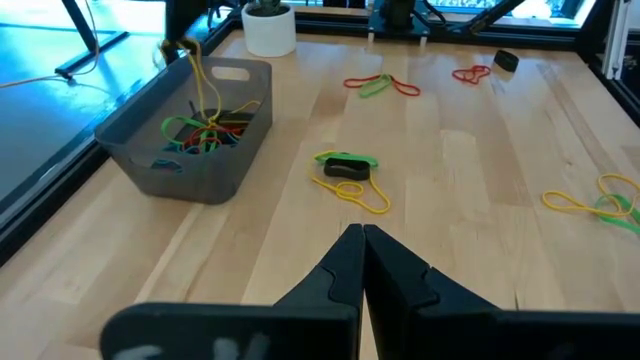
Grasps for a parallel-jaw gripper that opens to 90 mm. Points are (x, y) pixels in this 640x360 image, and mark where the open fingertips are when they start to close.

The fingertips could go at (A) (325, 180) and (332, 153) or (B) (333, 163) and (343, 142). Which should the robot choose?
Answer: A

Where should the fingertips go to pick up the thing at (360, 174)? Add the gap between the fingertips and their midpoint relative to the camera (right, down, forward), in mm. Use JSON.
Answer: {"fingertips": [[363, 194], [364, 153]], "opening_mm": 72, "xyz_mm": [50, -13, 392]}

